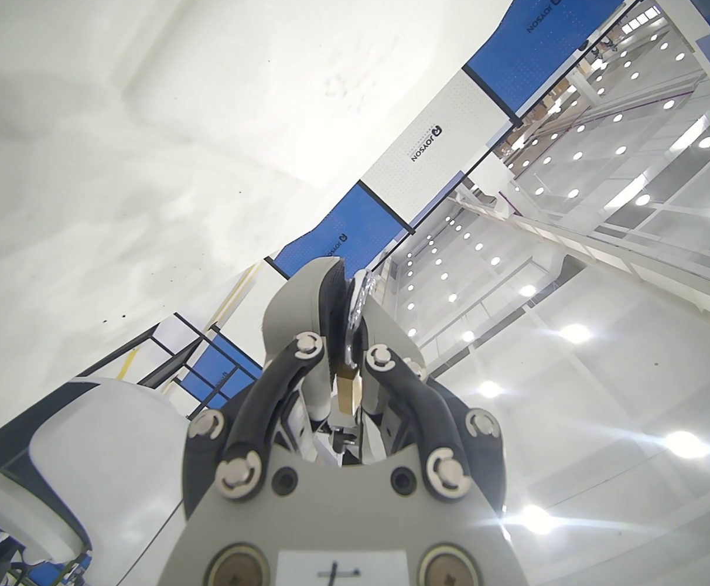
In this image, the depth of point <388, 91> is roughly 0.28 m.
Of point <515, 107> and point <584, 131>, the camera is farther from point <584, 131>.
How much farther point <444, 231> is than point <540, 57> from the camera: 10.56 m.
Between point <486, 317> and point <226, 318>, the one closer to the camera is point <226, 318>.
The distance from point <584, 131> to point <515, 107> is 11.68 m.
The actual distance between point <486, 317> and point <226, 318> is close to 8.51 m.
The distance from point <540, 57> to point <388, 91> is 3.14 m.
